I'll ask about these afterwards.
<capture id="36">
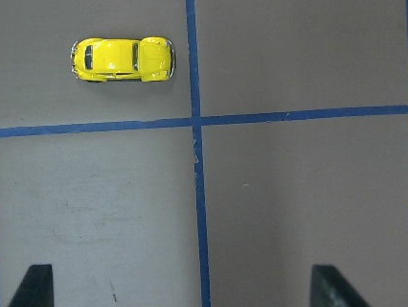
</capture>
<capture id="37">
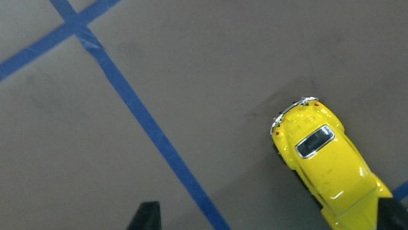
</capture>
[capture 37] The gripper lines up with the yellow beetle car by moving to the right.
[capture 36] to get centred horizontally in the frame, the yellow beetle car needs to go right.
